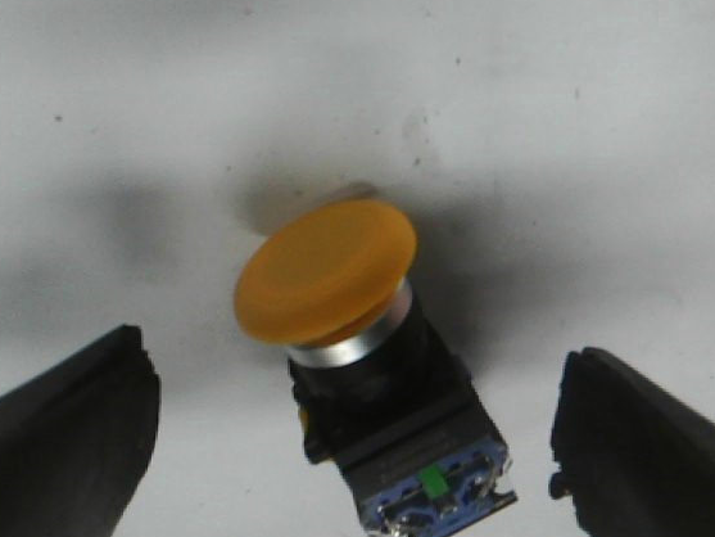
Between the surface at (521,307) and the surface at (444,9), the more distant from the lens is the surface at (521,307).
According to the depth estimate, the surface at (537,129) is 141 mm from the camera.
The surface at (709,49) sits 141 mm from the camera.
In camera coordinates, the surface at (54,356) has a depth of 142 mm.
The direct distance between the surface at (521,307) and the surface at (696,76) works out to 68 mm.
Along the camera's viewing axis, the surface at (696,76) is 143 mm out.
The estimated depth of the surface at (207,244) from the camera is 138 mm.
